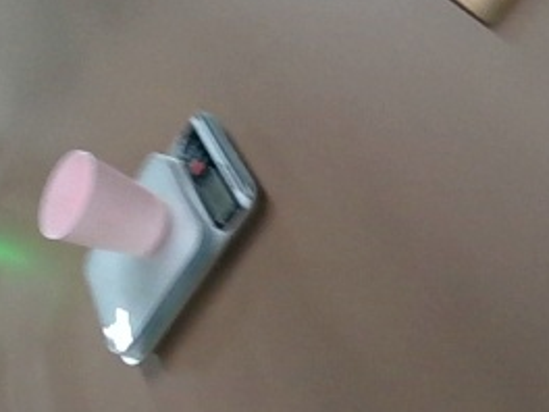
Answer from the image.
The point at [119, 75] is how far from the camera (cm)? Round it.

96

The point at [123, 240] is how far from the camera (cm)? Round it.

67

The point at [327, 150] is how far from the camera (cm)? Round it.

62

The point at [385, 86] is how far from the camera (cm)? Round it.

59

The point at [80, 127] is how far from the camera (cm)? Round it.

100

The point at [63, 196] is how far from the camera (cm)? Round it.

66

